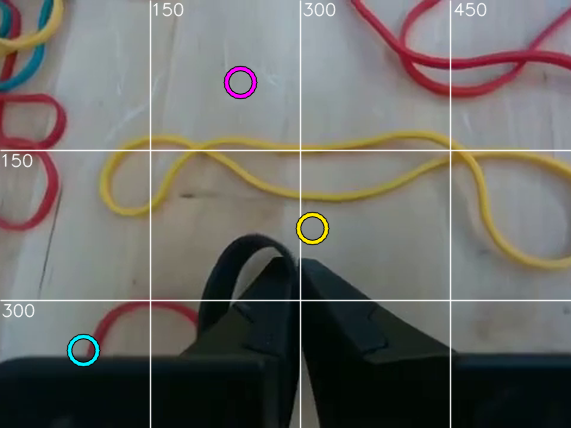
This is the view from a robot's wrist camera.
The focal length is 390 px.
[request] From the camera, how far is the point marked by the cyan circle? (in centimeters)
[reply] around 11.4 cm
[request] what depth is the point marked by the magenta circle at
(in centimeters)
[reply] around 12.8 cm
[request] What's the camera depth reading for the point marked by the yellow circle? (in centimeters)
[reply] around 11.3 cm
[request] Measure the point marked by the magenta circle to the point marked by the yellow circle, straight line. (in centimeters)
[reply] around 5.5 cm
